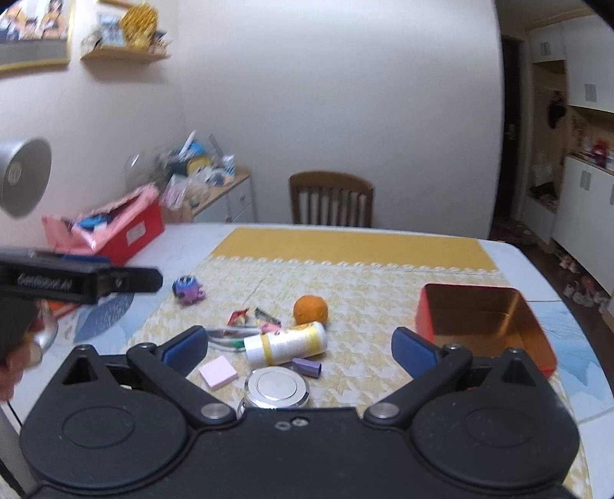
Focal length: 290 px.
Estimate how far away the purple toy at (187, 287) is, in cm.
52.2
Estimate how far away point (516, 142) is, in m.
2.263
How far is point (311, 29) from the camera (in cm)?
101.1
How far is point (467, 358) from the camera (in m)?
0.076
